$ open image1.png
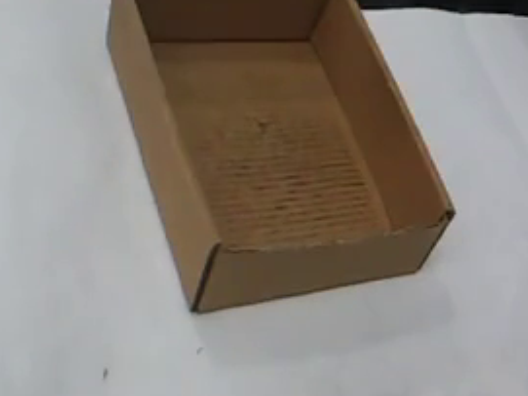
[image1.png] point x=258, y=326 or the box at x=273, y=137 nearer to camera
Point x=258, y=326
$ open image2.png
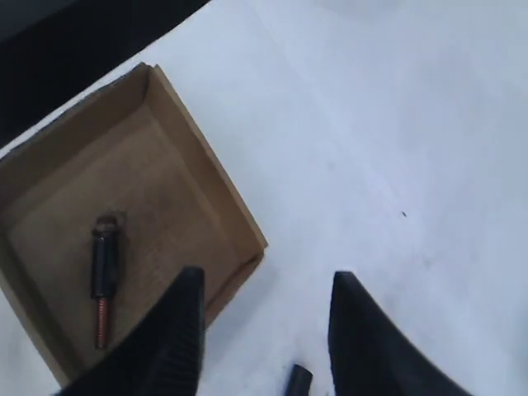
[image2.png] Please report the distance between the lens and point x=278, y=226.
32.1 cm
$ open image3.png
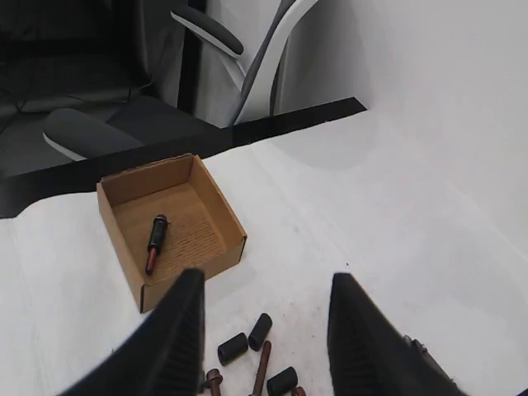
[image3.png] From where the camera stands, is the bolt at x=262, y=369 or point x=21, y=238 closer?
The bolt at x=262, y=369
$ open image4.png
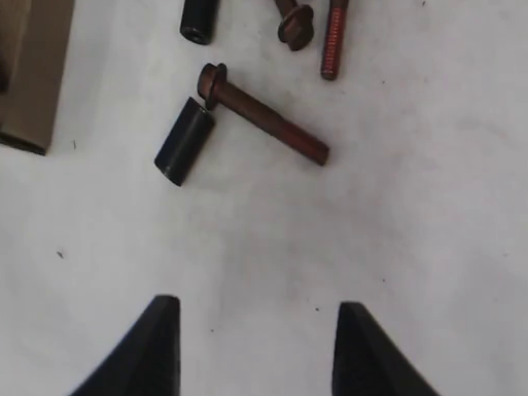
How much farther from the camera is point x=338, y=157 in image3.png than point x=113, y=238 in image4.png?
43.9 cm
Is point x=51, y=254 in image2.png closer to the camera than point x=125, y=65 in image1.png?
Yes
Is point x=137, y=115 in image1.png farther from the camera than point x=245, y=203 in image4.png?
Yes
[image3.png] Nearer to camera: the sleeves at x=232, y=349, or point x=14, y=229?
The sleeves at x=232, y=349
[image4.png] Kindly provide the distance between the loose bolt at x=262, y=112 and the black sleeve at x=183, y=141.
3.8 cm
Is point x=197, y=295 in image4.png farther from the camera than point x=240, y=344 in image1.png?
No
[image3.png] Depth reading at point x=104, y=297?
40.3 cm
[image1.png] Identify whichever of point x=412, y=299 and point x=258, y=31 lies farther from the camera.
Point x=258, y=31
